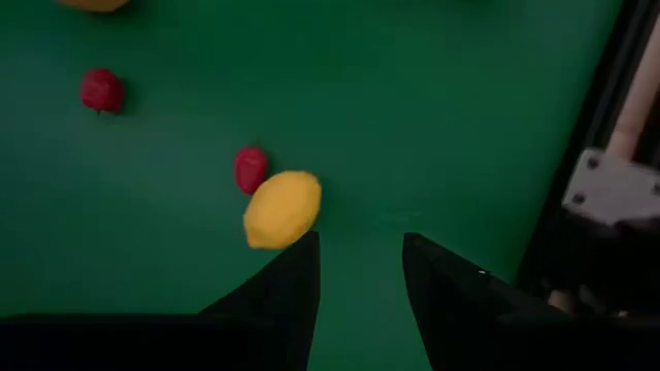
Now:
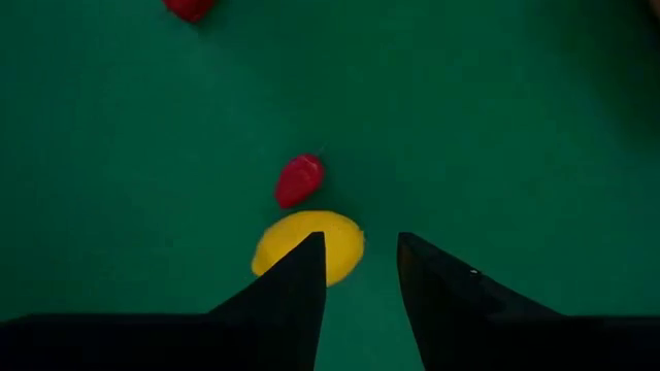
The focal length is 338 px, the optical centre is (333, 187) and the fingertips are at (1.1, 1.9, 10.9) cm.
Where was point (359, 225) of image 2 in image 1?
[311, 173]
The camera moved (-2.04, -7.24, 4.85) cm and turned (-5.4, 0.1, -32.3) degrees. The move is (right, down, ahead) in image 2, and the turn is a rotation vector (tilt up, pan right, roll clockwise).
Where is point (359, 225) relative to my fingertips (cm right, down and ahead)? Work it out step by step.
In image 1: (311, 173)
Lens distortion: small
Without the rotation = (311, 173) rotated by (5.4, -0.1, 32.3) degrees = (330, 133)
Shift in y = 133 - 225 = -92 px
Pixels from centre = 133 - 187 = -54 px
Depth = (focal length * move down - pixels from centre * move ahead) / shift = (338 * (-7.24) - (-54) * 4.85) / (-92) = (-2447.12 - (-261.9)) / (-92) = -2185.22 / (-92) = 23.8 cm
Right of the camera = (x - centre x) * depth / focal length = (359 - 333) * 23.8 / 338 = 1.8 cm
Down from the camera = (y - centre y) * depth / focal length = (225 - 187) * 23.8 / 338 = 2.7 cm
From the fingertips = (right, down, depth) - fingertips = (1.8, 2.7, 23.8) - (1.1, 1.9, 10.9) = (0.7, 0.8, 12.9) cm
Would closing now pinch that exact spot? no
